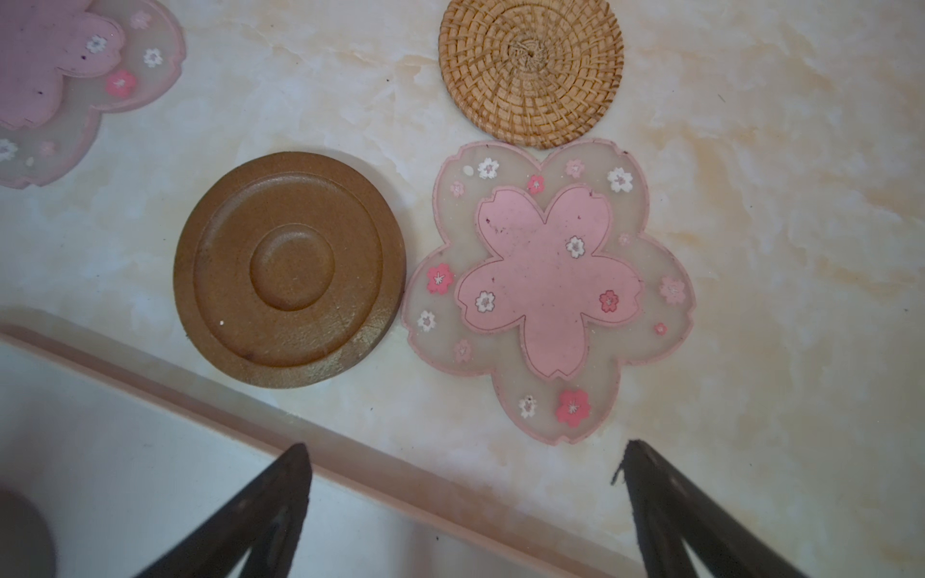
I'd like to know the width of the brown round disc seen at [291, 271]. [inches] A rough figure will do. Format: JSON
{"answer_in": 4}
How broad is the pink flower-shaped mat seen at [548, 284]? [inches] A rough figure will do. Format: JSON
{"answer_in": 6}
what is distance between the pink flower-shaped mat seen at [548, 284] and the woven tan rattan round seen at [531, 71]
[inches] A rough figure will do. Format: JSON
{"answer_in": 5}
